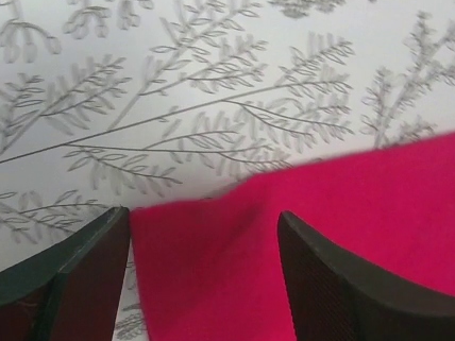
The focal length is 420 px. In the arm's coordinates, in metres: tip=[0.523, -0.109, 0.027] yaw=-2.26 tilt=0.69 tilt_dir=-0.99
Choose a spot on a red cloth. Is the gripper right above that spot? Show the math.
Red cloth: pixel (450, 211)
Where the gripper would land: (194, 210)
Offset right in the image ≈ 0.117 m
Offset up in the image ≈ -0.008 m
Image right, in the arm's axes = (cos(yaw), sin(yaw)) = (cos(-2.26), sin(-2.26)) = (-0.636, -0.772)
Image up, in the arm's axes = (-sin(yaw), cos(yaw)) = (0.772, -0.636)
Move = offset right * image right + offset up * image up = 0.117 * (-0.636, -0.772) + (-0.008) * (0.772, -0.636) = (-0.081, -0.085) m
Goal = tip + move = (0.523, -0.109) + (-0.081, -0.085) = (0.442, -0.194) m
Distance to move = sqrt((-0.081)^2 + (-0.085)^2) = 0.117 m
Lined up (within 0.02 m)? 0.117 >= 0.02, so no
